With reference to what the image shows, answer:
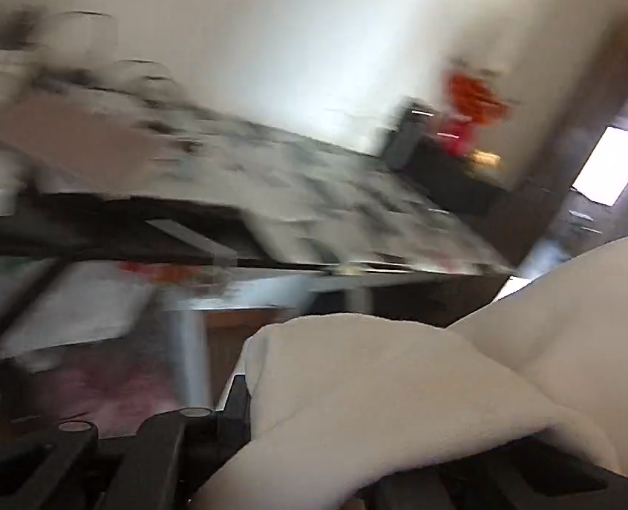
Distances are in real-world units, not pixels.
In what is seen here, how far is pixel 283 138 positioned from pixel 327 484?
4.856ft

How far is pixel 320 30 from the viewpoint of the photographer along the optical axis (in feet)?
4.660

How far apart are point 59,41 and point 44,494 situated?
1.144 metres

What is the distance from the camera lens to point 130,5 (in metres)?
1.050

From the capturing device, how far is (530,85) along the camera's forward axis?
2.271 m

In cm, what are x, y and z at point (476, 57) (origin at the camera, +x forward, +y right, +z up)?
(191.4, 61.1, 72.8)

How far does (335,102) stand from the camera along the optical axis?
162.8 centimetres

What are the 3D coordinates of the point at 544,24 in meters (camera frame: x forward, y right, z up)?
(2.071, 0.993, 0.968)

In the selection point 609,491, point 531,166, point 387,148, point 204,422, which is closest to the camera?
point 609,491

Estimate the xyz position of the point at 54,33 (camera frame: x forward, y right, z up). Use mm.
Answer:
(973, -519, 451)

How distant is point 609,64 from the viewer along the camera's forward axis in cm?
261.4

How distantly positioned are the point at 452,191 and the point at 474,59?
1.683ft

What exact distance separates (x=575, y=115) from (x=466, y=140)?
108.3cm

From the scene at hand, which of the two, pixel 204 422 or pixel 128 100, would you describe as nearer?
pixel 204 422

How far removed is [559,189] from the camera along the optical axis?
9.593ft

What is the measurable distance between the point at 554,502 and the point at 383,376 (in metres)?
0.038

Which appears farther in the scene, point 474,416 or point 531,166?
point 531,166

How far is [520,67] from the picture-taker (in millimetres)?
2145

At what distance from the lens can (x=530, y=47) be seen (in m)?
2.108

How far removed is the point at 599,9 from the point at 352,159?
1.704m

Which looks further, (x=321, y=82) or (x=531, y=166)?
(x=531, y=166)

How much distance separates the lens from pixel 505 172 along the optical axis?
2.636 meters

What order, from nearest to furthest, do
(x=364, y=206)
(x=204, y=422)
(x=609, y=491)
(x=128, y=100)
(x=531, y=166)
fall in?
(x=609, y=491)
(x=204, y=422)
(x=128, y=100)
(x=364, y=206)
(x=531, y=166)
